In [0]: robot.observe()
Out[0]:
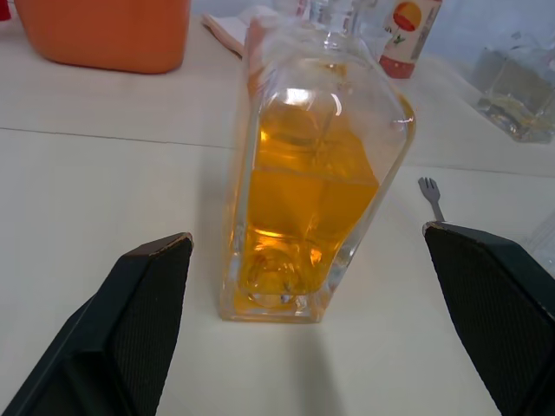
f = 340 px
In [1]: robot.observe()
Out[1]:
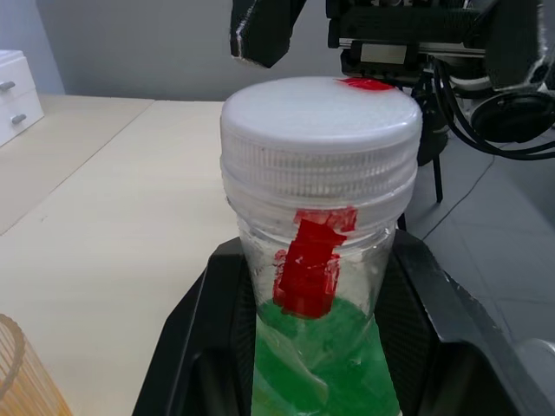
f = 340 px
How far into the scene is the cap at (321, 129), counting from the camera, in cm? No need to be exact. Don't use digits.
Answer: Five centimetres.
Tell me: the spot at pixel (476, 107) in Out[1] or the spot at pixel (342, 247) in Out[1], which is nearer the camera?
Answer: The spot at pixel (342, 247) in Out[1].
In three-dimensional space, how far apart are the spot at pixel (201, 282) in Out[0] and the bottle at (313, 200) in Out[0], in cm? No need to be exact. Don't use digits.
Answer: Nine centimetres.
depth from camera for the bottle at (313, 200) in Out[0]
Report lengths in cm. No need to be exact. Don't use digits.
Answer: Twelve centimetres.
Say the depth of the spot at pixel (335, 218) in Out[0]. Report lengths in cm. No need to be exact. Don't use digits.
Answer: Thirteen centimetres.
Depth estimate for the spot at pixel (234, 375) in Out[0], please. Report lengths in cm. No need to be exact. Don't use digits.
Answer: Fifteen centimetres.
